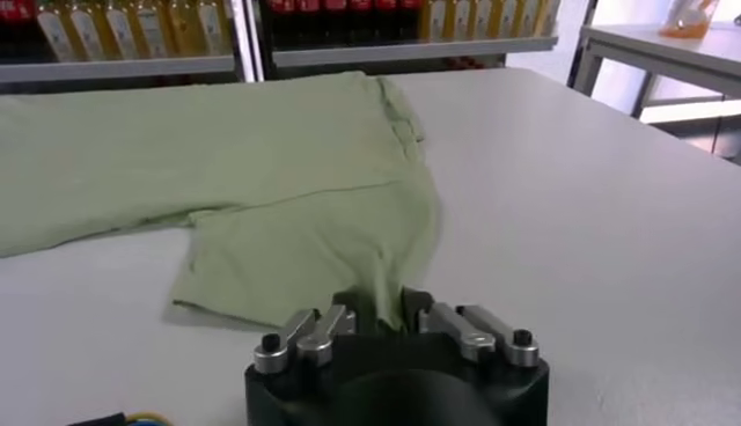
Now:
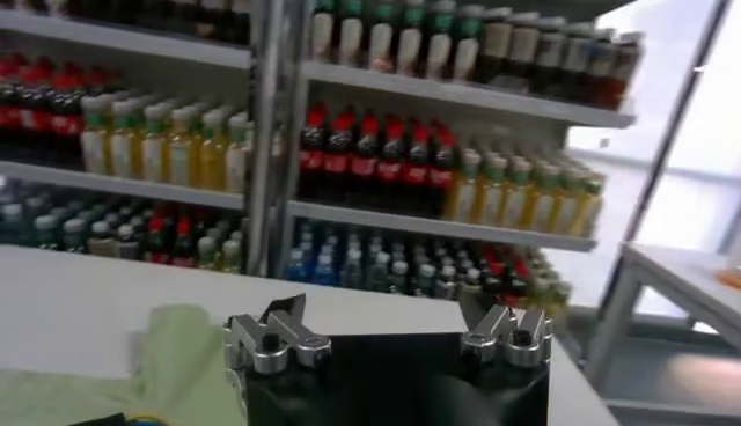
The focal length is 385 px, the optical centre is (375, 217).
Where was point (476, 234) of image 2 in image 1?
[450, 51]
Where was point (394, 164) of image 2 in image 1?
out of view
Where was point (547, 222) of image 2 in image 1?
[512, 27]
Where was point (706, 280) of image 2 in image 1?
[655, 37]
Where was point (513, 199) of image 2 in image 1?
[481, 9]
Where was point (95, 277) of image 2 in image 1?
[170, 97]
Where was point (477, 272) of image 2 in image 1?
hidden
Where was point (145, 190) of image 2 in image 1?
[128, 69]
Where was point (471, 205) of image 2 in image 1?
[443, 22]
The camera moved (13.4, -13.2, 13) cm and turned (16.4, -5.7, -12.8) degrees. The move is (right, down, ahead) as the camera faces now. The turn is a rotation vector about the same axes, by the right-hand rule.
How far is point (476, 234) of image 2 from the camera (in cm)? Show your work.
Same point in image 1: (450, 51)
Lens distortion: small
Without the rotation = (450, 51) rotated by (-16.4, 5.7, 12.8) degrees = (506, 190)
Parallax in y = 190 - 234 = -44 px
Pixels from centre = 190 - 217 = -27 px
Depth = (focal length * move down - pixels from centre * move ahead) / parallax = (385 * (-13.2) - (-27) * 13) / (-44) = (-5082 - (-351)) / (-44) = -4731 / (-44) = 107.5 cm
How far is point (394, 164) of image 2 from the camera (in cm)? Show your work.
Same point in image 1: out of view, so can't triangulate
Depth by eye: about 101.9 cm
